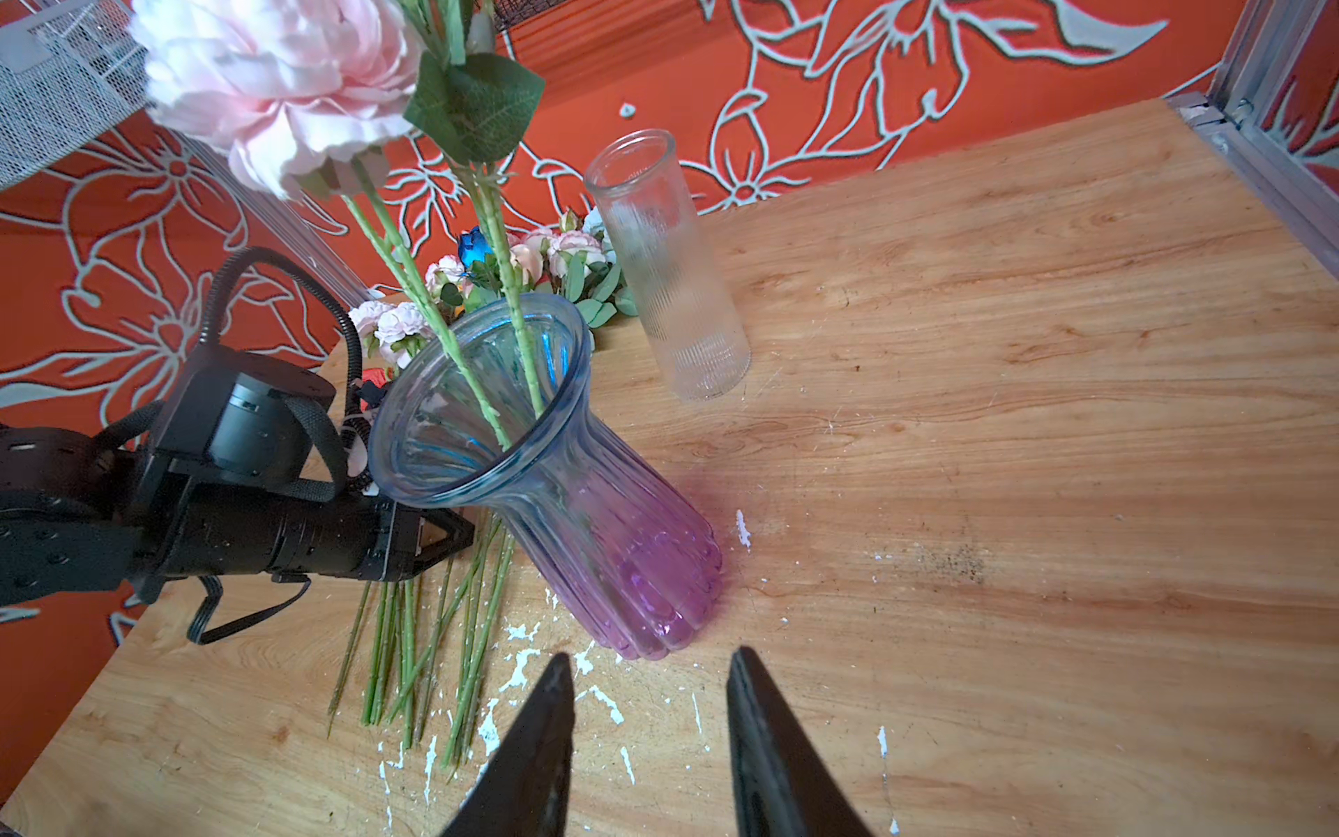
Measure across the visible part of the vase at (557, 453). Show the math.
Real size ≈ 22.4 cm
Edges: (416, 355), (720, 567)
Apparent size = sqrt((720 - 416)^2 + (567 - 355)^2) = 371 px
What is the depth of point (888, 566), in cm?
29.8
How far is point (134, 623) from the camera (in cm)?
59.9
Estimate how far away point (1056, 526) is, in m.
0.28
